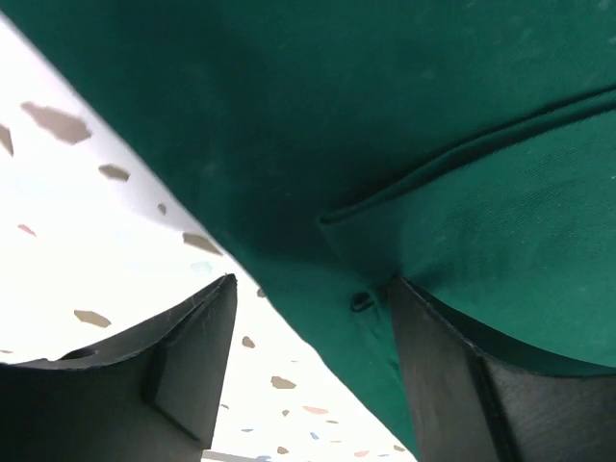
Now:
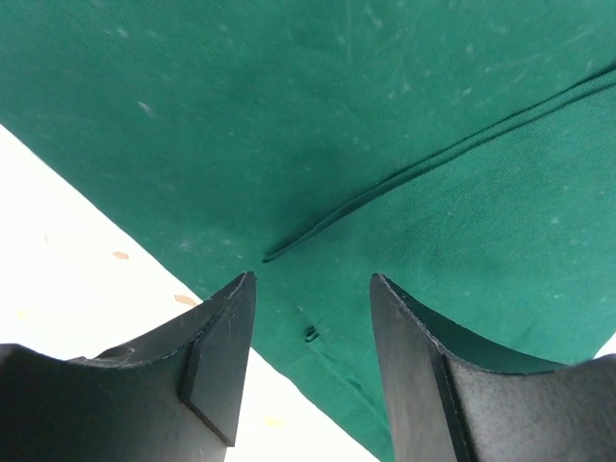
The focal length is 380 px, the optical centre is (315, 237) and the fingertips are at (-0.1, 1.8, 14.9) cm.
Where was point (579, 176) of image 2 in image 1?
out of view
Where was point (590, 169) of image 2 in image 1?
out of view
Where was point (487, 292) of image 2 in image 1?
[610, 291]
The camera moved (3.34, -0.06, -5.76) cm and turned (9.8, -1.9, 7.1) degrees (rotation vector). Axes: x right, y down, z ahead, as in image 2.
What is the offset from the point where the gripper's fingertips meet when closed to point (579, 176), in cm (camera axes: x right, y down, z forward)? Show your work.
Same point in image 1: out of view, so can't triangulate
Depth ~ 15.2 cm
Right of the camera ~ 10.7 cm
Down from the camera ~ -2.5 cm
Offset = (right, down, depth) - fingertips = (10.7, -2.5, 15.2) - (-0.1, 1.8, 14.9) = (10.8, -4.3, 0.3) cm
Between the fingers? no
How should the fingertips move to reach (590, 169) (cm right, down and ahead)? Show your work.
Same point in image 1: out of view, so can't triangulate
Depth ~ 15.0 cm
Right of the camera = (x - centre x) * depth / focal length = (590 - 315) * 15.0 / 380 = 10.9 cm
Down from the camera = (y - centre y) * depth / focal length = (169 - 237) * 15.0 / 380 = -2.7 cm
Offset = (right, down, depth) - fingertips = (10.9, -2.7, 15.0) - (-0.1, 1.8, 14.9) = (11.0, -4.5, 0.1) cm
Between the fingers? no
